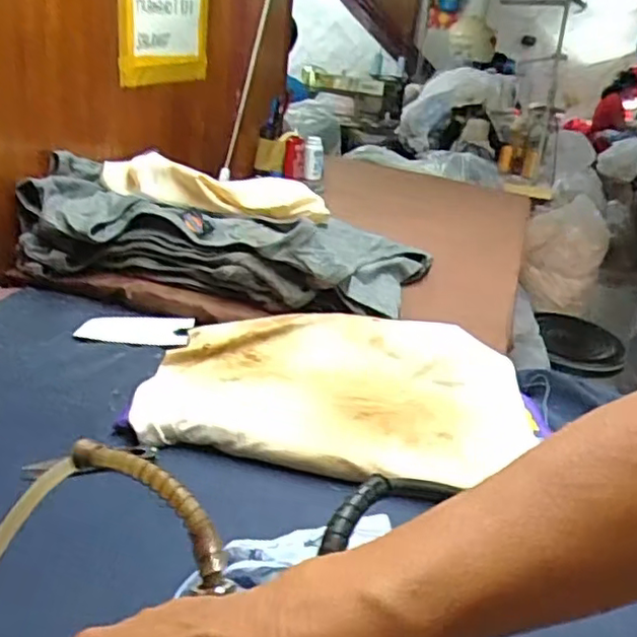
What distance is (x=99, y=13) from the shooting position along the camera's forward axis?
1.029 meters

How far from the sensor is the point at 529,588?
0.216 metres

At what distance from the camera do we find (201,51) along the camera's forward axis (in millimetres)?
1411

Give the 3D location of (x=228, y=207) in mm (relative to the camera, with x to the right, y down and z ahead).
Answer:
(-123, -153, 913)

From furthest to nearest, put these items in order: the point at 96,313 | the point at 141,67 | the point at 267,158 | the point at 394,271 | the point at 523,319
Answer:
1. the point at 267,158
2. the point at 523,319
3. the point at 141,67
4. the point at 394,271
5. the point at 96,313

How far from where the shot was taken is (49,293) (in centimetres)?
85.4

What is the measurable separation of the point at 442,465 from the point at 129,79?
910mm

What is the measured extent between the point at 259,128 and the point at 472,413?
115.9 centimetres

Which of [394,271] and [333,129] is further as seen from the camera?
[333,129]

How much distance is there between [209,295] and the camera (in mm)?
819

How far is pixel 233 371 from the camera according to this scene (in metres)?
0.682

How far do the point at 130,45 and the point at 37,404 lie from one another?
745 mm

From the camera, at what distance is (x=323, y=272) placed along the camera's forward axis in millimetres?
769

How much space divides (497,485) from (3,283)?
0.810m

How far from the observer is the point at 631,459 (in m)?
0.223

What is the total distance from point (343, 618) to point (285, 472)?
368mm

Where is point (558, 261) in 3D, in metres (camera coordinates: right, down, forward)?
(0.909, -0.217, 2.485)

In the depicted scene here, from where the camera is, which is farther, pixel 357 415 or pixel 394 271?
pixel 394 271

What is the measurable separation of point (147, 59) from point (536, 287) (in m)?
1.768

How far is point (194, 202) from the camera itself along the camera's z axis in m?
0.917

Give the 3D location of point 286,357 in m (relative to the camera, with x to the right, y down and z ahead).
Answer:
(-0.034, 0.042, 0.708)

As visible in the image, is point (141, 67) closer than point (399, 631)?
No

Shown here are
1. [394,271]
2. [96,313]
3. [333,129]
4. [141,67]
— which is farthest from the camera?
[333,129]
